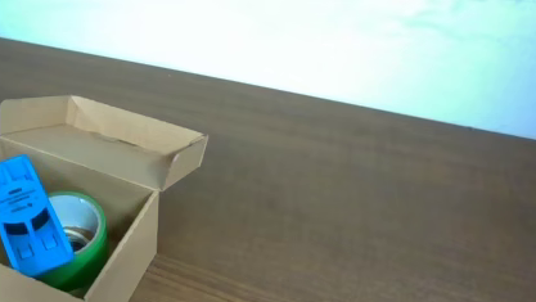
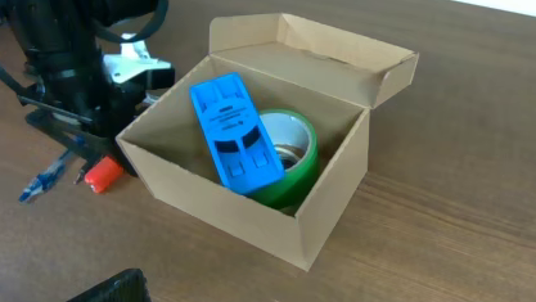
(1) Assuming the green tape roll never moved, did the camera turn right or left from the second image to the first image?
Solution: right
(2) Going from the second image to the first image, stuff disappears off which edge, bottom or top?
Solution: bottom
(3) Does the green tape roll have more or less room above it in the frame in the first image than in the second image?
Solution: more
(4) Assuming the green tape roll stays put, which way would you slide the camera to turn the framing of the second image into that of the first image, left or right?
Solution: right
